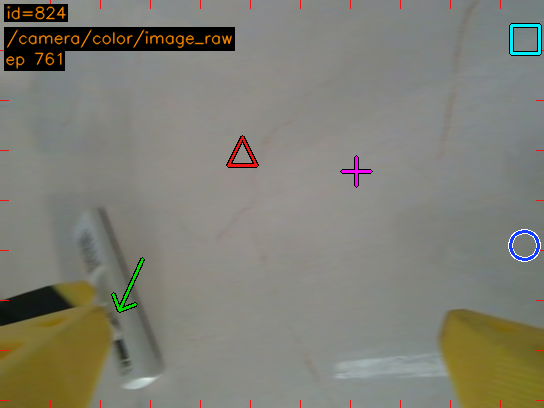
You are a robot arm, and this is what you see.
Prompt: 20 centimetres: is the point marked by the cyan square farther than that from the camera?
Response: no

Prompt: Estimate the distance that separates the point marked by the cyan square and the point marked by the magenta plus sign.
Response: around 8.6 centimetres

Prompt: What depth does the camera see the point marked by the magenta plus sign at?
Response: around 17.7 centimetres

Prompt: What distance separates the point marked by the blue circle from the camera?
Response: around 13.6 centimetres

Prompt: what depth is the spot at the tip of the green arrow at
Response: around 31.5 centimetres

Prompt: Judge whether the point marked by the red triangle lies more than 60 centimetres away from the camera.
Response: no

